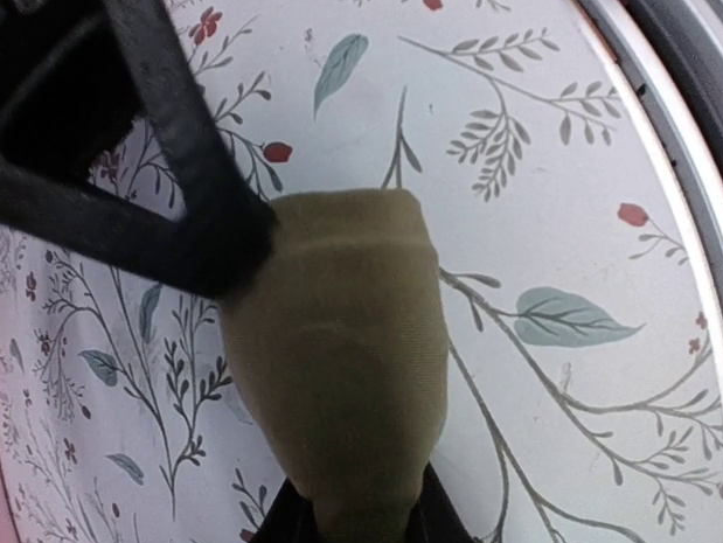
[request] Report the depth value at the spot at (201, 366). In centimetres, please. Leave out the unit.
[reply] 12.4
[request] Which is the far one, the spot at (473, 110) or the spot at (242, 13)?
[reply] spot at (242, 13)
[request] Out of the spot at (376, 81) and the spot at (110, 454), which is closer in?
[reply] spot at (376, 81)
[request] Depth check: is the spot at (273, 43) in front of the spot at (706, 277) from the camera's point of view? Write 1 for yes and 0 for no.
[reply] 0
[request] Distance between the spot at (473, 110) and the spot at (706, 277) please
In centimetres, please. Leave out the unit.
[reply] 7.8
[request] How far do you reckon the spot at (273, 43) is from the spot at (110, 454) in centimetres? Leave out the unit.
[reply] 18.4
